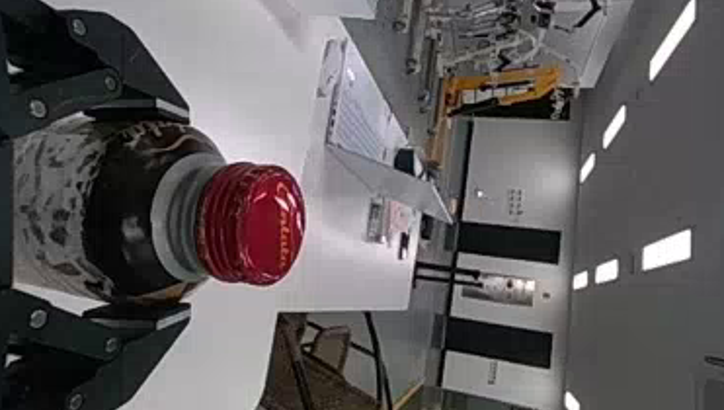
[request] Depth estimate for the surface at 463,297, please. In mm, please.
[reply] 8065 millimetres.
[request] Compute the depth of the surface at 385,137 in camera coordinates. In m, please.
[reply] About 1.209 metres from the camera.
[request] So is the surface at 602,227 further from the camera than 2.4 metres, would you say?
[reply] yes
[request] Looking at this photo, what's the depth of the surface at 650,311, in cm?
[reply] That's 409.6 centimetres.
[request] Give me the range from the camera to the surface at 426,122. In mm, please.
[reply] The depth is 4829 millimetres.
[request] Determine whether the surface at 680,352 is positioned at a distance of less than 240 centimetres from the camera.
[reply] no
